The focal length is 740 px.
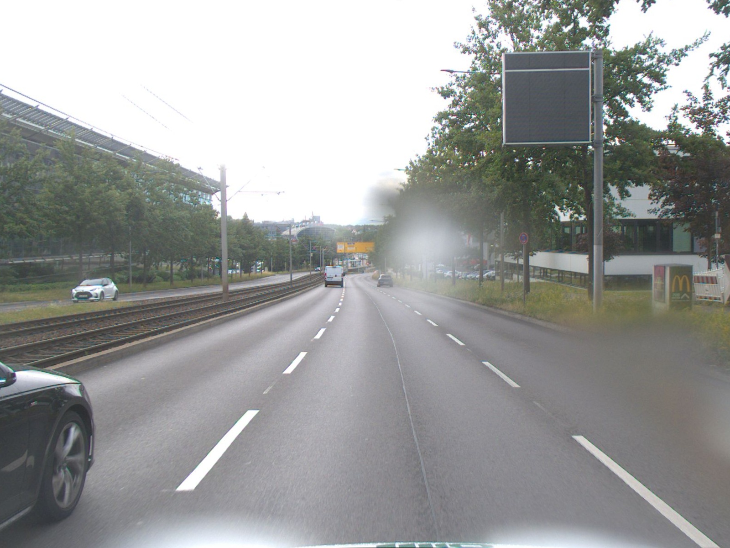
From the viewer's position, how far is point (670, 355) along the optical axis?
12.9 meters

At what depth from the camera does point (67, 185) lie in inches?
2318

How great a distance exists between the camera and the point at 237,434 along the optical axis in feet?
22.8

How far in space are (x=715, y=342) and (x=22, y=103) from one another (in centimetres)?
7234

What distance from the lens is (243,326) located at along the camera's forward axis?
19769 millimetres

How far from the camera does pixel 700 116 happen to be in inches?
1323

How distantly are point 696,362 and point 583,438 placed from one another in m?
6.03

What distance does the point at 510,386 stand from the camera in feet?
32.7

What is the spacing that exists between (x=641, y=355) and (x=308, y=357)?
6315mm

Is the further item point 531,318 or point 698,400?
point 531,318

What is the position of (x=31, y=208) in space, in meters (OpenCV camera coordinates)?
(-21.79, -4.05, 49.13)

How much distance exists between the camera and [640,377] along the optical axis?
11.0m

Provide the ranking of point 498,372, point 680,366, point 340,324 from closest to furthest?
point 498,372 < point 680,366 < point 340,324

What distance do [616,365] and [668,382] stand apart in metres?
1.86

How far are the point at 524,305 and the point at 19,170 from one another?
1421 inches

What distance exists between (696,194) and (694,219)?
8.75 ft

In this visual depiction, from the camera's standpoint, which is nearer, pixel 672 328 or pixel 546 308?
pixel 672 328

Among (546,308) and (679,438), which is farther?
(546,308)

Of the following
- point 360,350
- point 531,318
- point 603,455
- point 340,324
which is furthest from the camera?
point 531,318

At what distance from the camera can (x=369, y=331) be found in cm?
1919

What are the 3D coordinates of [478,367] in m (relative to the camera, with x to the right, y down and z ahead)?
(1.89, 1.47, 12.15)

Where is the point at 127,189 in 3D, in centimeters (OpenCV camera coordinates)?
(-2174, -743, 6863)

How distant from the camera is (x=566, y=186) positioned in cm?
2720
